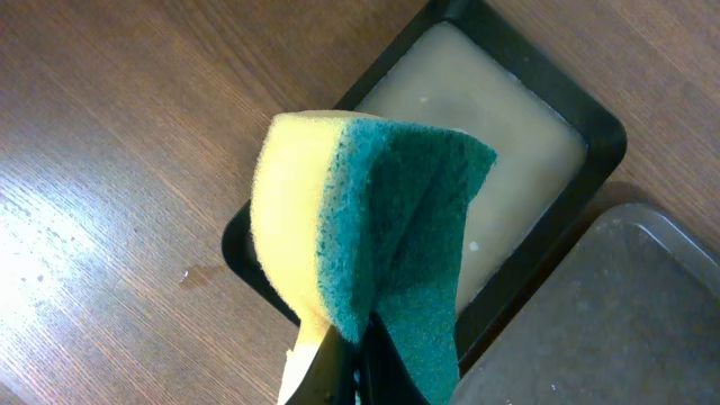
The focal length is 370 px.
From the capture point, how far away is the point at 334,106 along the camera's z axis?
0.297m

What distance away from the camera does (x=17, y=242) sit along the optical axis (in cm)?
28.5

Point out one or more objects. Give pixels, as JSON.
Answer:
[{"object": "yellow-and-green sponge", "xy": [360, 214]}]

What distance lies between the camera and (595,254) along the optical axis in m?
0.309

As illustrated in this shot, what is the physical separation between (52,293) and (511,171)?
383 millimetres

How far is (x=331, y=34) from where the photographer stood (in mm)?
310

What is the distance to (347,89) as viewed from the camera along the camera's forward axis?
1.010 feet

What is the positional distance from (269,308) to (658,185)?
351 millimetres

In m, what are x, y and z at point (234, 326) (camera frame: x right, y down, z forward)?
(-0.101, 0.099, 0.291)

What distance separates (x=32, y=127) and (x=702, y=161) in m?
0.570

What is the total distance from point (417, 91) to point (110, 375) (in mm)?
335

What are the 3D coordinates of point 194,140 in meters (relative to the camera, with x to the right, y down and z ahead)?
(-0.136, -0.052, 0.297)

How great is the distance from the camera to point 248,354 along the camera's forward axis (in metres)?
0.290

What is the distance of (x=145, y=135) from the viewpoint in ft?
0.969

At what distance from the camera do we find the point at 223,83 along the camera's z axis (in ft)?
0.990
